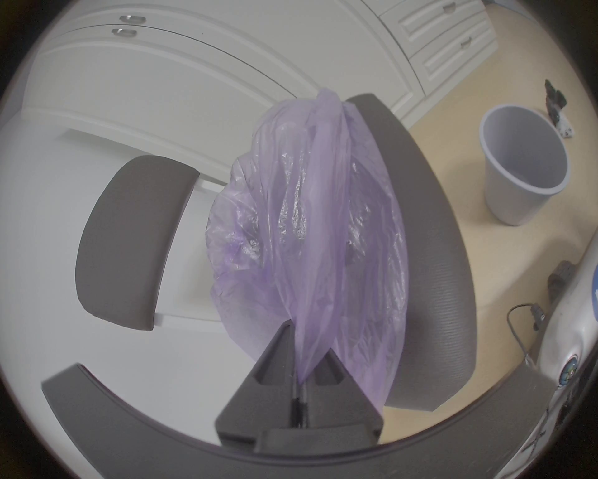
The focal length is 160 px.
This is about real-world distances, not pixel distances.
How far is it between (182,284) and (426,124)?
1.13m

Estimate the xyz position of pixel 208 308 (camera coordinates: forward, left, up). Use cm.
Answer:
(48.8, 31.0, -23.4)

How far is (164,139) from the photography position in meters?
0.38

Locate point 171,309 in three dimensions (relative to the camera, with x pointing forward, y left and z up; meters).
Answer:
(0.407, 0.404, -0.219)

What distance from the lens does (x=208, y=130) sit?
41.6 centimetres

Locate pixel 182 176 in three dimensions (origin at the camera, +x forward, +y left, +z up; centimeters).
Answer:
(32.4, 28.1, 15.4)

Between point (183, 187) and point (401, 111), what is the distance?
793mm

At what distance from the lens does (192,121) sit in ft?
1.24

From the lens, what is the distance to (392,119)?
0.14 m

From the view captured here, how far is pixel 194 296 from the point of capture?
474mm

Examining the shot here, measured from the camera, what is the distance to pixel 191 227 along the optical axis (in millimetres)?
602

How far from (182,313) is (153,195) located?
14.61 inches

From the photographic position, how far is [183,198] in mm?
318

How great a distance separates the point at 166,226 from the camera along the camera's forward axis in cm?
27.3

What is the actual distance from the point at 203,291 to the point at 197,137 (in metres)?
0.53

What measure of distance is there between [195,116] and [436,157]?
2.729 feet

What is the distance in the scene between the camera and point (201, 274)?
538 millimetres

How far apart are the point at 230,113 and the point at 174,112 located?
0.18 meters
